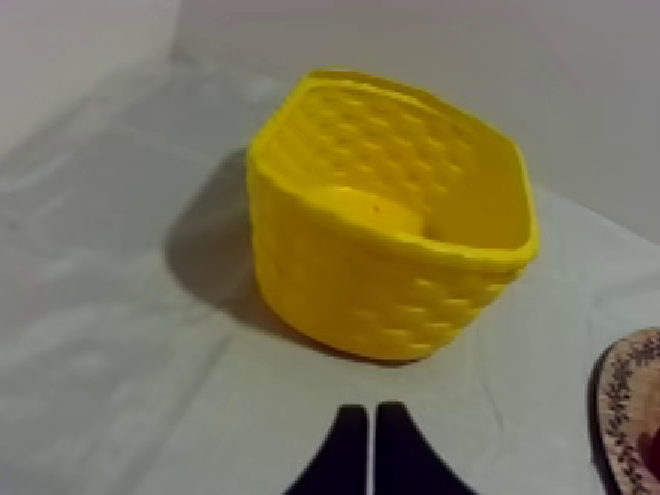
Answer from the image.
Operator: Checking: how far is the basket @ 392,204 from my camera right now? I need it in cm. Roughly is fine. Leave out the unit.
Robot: 54
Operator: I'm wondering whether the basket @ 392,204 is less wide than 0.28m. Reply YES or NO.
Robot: YES
